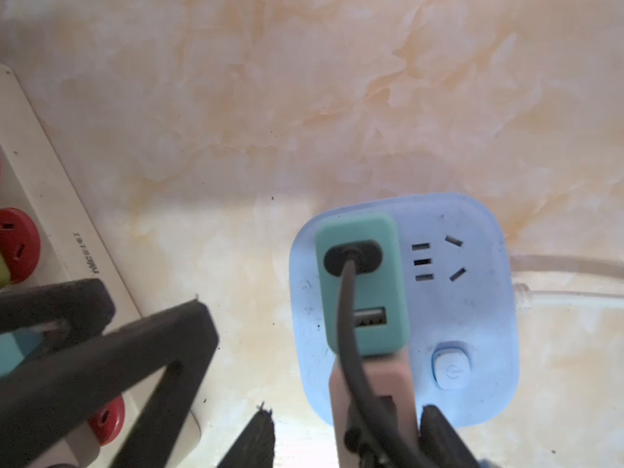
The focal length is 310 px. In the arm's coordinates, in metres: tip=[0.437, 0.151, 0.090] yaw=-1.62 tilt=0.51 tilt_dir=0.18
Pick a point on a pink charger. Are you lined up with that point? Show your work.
Pink charger: at (395, 382)
Where the gripper would land: (348, 428)
Gap right in the image: about 0.014 m
Gap up in the image: about 0.014 m
Image right, in the arm's axes = (cos(yaw), sin(yaw)) = (cos(-1.62), sin(-1.62)) = (-0.049, -0.999)
Image up, in the arm's axes = (-sin(yaw), cos(yaw)) = (0.999, -0.049)
Move = gap right * image right + gap up * image up = 0.014 * (-0.049, -0.999) + 0.014 * (0.999, -0.049) = (0.013, -0.015) m
Target = tip + move = (0.437, 0.151) + (0.013, -0.015) = (0.450, 0.136) m
Distance to move = sqrt(0.013^2 + (-0.015)^2) = 0.01985 m
Lined up (within 0.02 m)? 0.01985 < 0.02, so yes
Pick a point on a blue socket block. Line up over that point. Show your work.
Blue socket block: at (466, 296)
Where the gripper would land: (348, 428)
Gap right in the image: about 0.045 m
Gap up in the image: about 0.033 m
Image right, in the arm's axes = (cos(yaw), sin(yaw)) = (cos(-1.62), sin(-1.62)) = (-0.049, -0.999)
Image up, in the arm's axes = (-sin(yaw), cos(yaw)) = (0.999, -0.049)
Move = gap right * image right + gap up * image up = 0.045 * (-0.049, -0.999) + 0.033 * (0.999, -0.049) = (0.031, -0.047) m
Target = tip + move = (0.437, 0.151) + (0.031, -0.047) = (0.468, 0.104) m
Distance to move = sqrt(0.031^2 + (-0.047)^2) = 0.056 m
Lined up before moving (within 0.02 m)? 0.056 >= 0.02, so no
